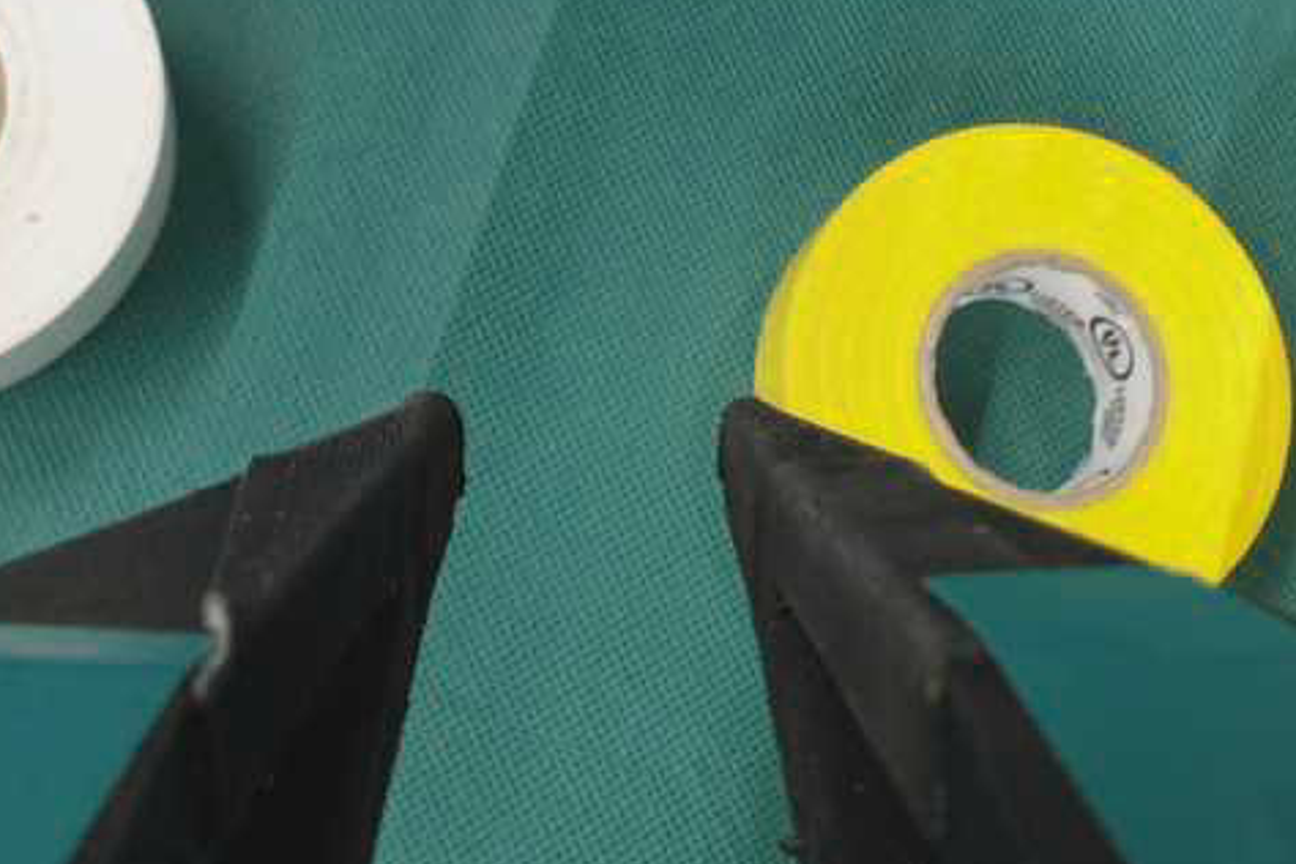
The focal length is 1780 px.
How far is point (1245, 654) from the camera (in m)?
0.09
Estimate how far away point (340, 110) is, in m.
0.26
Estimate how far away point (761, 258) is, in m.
0.26
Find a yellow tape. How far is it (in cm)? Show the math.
Pixel: (1045, 220)
Edges: (820, 229), (1290, 417)
Size in the image = sqrt((1290 - 820)**2 + (417 - 229)**2) = 506 px
Actual size ~ 7.2 cm
Distance from the camera = focal length * actual size / size in the image = 1780 * 7.2 / 506 = 25.3 cm
